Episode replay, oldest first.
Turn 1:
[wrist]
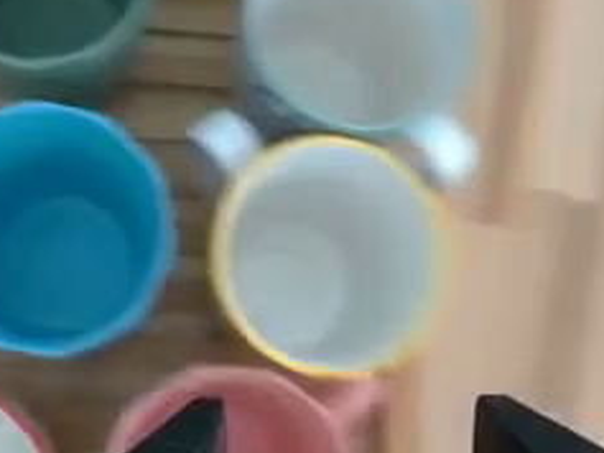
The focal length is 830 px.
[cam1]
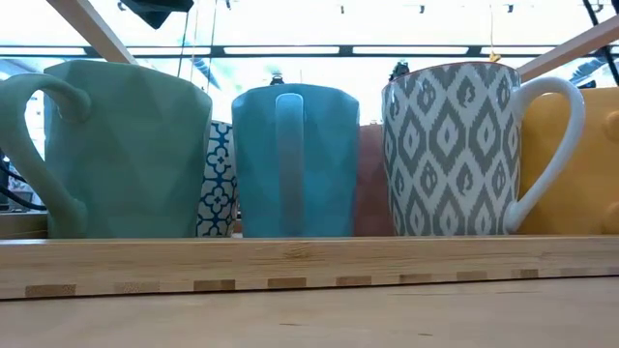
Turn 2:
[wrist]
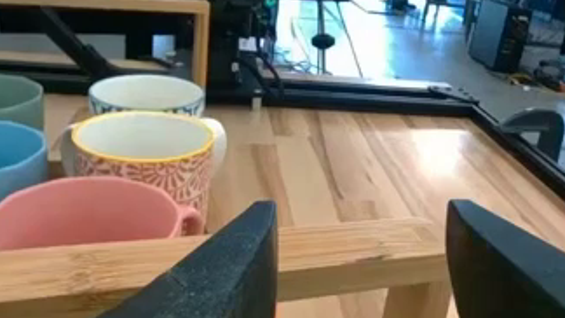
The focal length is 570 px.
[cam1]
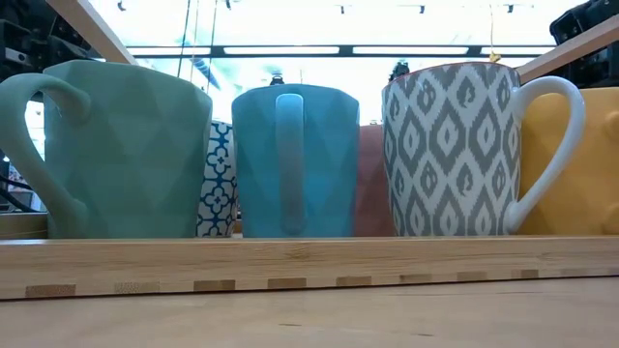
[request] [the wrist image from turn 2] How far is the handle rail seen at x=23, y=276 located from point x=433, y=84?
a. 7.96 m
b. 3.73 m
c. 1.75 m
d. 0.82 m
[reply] d
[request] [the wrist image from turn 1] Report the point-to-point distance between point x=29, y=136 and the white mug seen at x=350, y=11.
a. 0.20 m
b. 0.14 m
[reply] b
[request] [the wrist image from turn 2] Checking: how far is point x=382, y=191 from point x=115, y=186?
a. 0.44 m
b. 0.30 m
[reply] b
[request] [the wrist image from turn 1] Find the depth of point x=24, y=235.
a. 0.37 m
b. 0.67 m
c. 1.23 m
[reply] a
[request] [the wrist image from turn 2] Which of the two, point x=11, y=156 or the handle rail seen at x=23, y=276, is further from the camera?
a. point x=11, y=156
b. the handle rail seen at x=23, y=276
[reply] a
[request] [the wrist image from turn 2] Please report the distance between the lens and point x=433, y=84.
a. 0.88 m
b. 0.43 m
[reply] a
